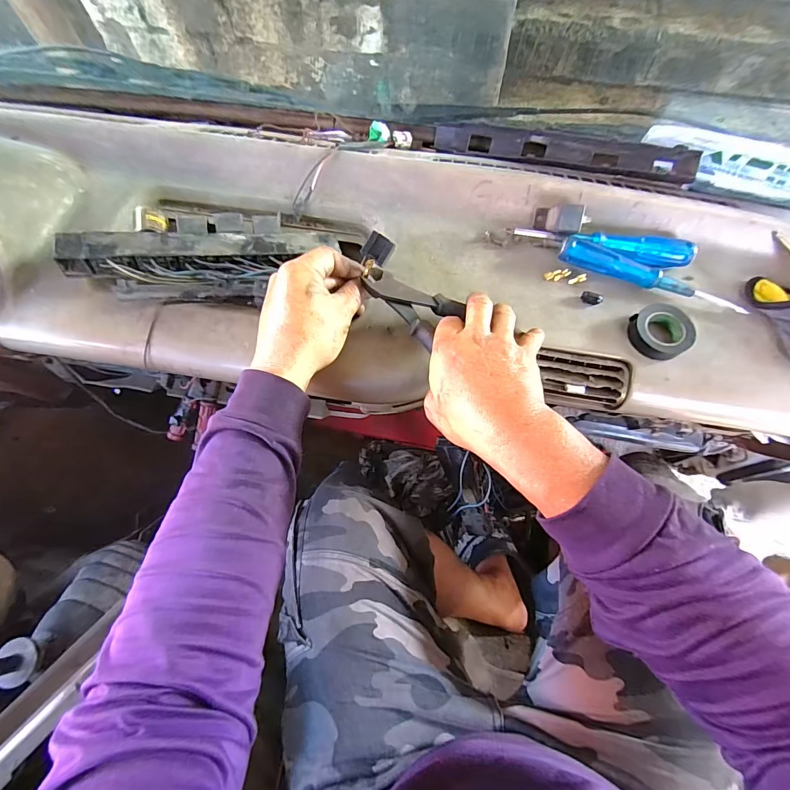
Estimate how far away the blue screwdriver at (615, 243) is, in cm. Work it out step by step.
Edge pixels: (511, 230), (694, 260)
Physical size across the view ~ 20.4 cm
Size in pixels = sqrt((694 - 511)**2 + (260 - 230)**2) = 185 px
Focal length ~ 390 px
Distance = focal length * physical size / size in pixels = 390 * 20.4 / 185 = 43.0 cm
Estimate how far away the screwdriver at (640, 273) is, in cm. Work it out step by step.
Edge pixels: (563, 241), (746, 314)
Physical size across the view ~ 20.4 cm
Size in pixels = sqrt((746 - 563)**2 + (314 - 241)**2) = 197 px
Distance = focal length * physical size / size in pixels = 390 * 20.4 / 197 = 40.4 cm
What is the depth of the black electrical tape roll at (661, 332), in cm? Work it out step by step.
Edge pixels: (626, 332), (696, 332)
Physical size across the view ~ 7.1 cm
Size in pixels = 696 - 626 = 70 px
Distance = focal length * physical size / size in pixels = 390 * 7.1 / 70 = 39.6 cm
